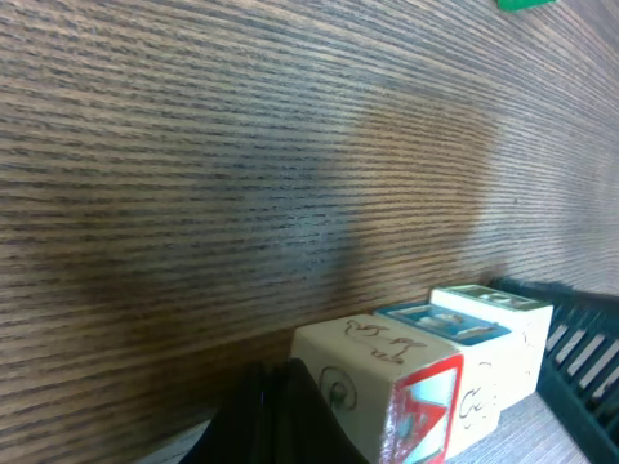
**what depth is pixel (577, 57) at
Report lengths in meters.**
0.206 meters

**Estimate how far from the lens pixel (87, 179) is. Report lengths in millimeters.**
68 millimeters

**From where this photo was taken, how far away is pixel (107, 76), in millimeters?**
67 millimeters

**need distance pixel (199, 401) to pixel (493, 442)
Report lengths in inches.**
7.2 inches

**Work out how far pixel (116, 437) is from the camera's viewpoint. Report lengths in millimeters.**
79 millimeters

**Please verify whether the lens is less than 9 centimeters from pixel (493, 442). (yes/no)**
no

